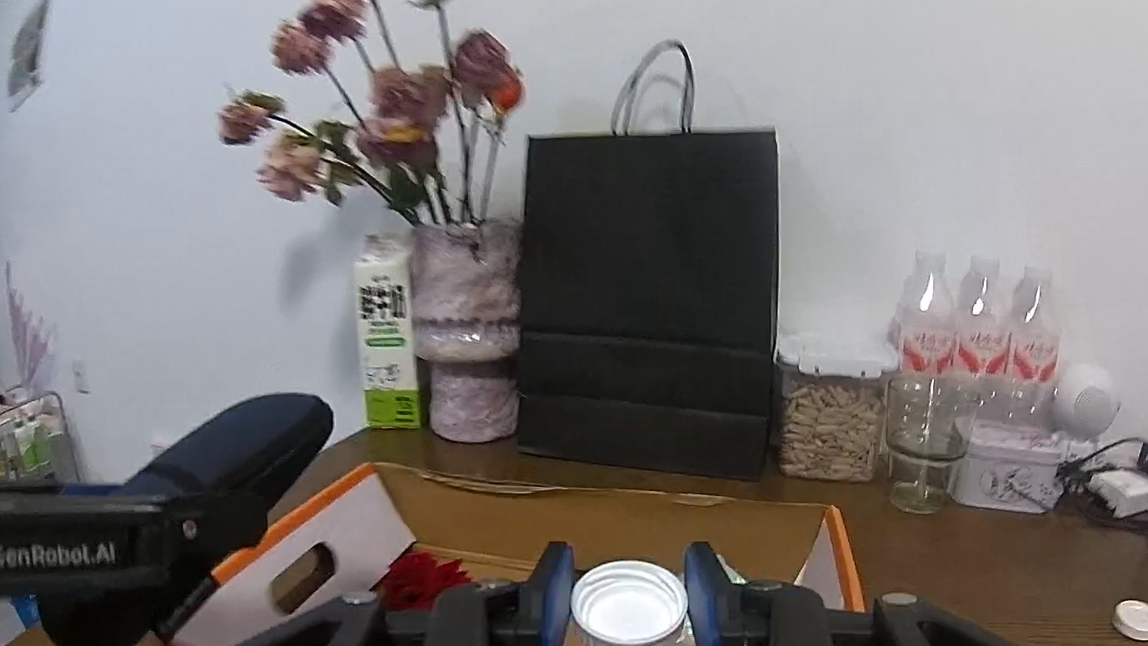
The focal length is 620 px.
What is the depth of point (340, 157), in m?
0.593
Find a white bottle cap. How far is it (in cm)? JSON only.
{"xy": [628, 599], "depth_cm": 12.3}
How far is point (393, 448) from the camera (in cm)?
66.9
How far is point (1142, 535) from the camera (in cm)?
43.2
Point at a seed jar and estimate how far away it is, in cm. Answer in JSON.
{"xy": [833, 416], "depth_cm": 56.3}
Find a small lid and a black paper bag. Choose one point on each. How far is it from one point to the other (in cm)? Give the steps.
Small lid: at (1137, 617), depth ≈ 31.4 cm
Black paper bag: at (648, 307), depth ≈ 58.3 cm
Gap across the image ≈ 42.4 cm
Depth gap = 58.3 − 31.4 = 26.9 cm
Straight-line distance = √(gap across the image² + depth gap²) = √(42.4² + 26.9²) = 50.2 cm
